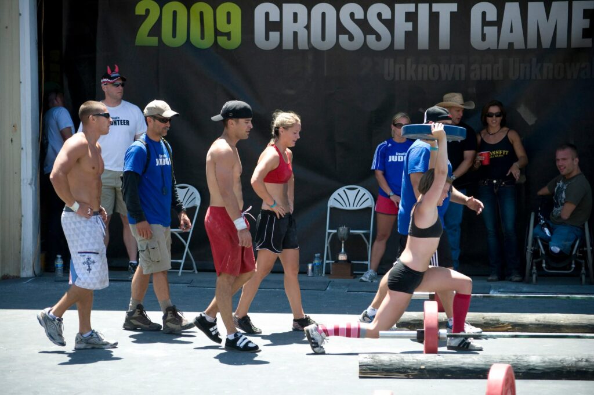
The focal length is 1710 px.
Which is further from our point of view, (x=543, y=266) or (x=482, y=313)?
(x=543, y=266)

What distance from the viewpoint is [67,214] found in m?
13.0

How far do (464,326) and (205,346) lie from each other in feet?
6.70

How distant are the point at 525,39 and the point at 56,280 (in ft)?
20.0

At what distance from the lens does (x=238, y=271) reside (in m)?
13.2

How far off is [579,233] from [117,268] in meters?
5.99

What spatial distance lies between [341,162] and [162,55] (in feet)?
8.36

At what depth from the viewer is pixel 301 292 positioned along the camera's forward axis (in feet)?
60.1

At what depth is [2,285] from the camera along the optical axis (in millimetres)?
19016

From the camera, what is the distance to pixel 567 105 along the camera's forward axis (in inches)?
786

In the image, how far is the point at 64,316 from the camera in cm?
1566

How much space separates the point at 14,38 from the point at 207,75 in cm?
244

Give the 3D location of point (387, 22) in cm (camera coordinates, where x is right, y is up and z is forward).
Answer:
(108, 208, 2030)

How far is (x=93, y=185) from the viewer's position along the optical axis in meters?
13.2

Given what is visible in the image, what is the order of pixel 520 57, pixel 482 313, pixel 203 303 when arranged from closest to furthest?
1. pixel 482 313
2. pixel 203 303
3. pixel 520 57

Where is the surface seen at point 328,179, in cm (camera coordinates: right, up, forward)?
(38, 21, 2075)

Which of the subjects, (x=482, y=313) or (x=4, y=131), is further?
(x=4, y=131)

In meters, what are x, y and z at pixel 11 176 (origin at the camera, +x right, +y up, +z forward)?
(-3.32, 0.25, 19.94)

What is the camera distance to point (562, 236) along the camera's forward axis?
18469 mm

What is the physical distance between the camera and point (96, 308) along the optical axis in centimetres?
1639

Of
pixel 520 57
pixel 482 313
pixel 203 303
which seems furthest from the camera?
pixel 520 57

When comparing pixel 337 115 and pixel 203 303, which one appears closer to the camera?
pixel 203 303

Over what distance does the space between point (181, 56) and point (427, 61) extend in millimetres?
3017
